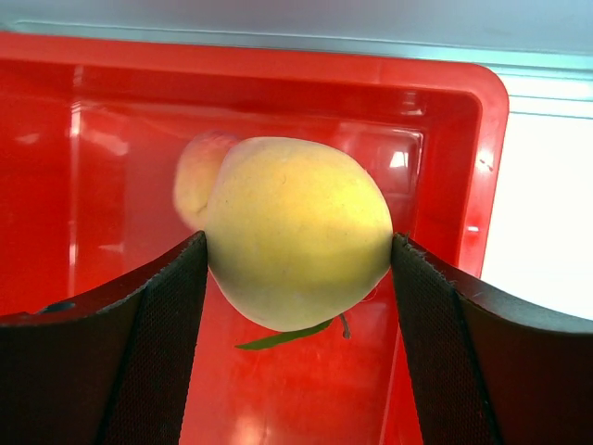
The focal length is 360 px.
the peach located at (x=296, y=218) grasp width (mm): 68
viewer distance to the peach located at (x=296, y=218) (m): 0.118
